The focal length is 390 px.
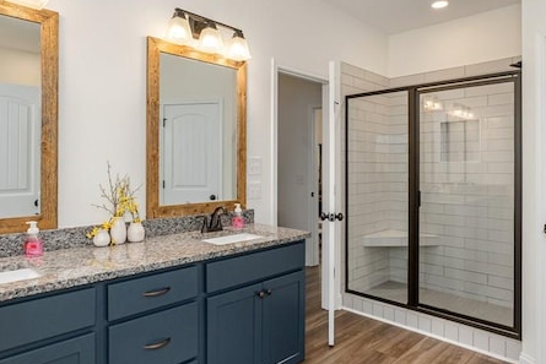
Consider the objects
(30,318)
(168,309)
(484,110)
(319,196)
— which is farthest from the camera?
(319,196)

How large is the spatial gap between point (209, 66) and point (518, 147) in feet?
7.10

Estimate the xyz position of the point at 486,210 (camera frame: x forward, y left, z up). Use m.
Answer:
(3.36, -1.86, -0.24)

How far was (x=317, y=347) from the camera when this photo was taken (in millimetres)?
2887

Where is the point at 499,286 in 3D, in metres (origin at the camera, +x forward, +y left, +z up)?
(3.25, -1.91, -0.87)

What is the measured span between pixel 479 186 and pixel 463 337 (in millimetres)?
1269

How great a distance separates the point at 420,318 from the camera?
3.20 metres

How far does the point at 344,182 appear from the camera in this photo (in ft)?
12.2

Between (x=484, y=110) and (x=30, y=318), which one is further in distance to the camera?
(x=484, y=110)

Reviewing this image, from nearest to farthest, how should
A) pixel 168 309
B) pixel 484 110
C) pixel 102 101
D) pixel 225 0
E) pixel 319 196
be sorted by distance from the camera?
pixel 168 309
pixel 102 101
pixel 225 0
pixel 484 110
pixel 319 196

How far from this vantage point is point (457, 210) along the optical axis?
3495 mm

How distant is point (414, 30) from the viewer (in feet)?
13.3

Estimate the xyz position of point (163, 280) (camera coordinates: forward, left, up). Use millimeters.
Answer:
(1774, 486, -437)

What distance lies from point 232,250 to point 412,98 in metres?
2.15

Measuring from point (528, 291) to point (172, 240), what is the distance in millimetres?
2220

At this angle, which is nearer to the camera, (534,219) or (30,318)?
(30,318)

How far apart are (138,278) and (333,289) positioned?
1611 mm

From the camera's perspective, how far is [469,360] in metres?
2.70

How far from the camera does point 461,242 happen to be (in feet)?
11.5

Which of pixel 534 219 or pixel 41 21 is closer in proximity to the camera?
pixel 41 21

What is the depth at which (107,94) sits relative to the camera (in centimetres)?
215

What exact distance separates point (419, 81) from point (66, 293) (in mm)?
3726

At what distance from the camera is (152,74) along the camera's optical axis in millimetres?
2302
